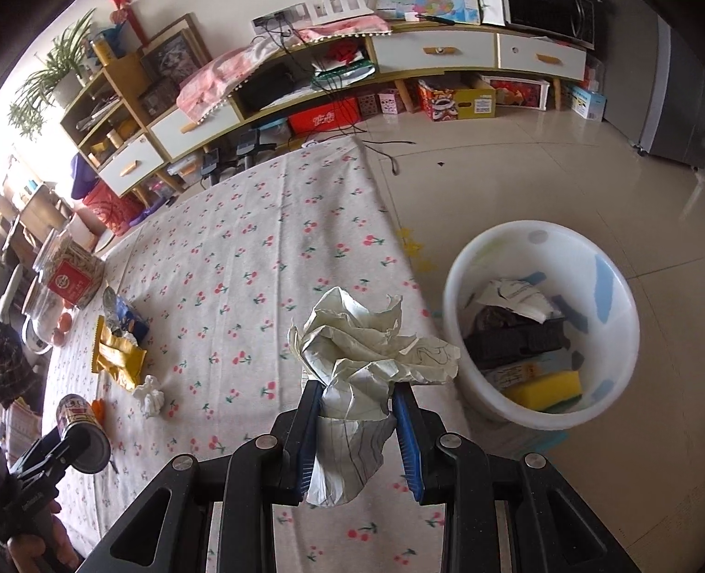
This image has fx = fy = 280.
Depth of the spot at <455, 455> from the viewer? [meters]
The spot at <455, 455> sits about 0.06 meters away.
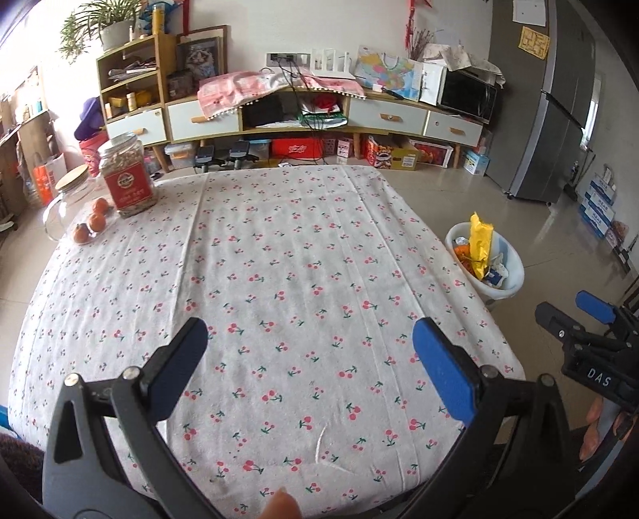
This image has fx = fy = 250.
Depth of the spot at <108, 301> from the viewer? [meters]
The spot at <108, 301> sits about 0.25 meters away.
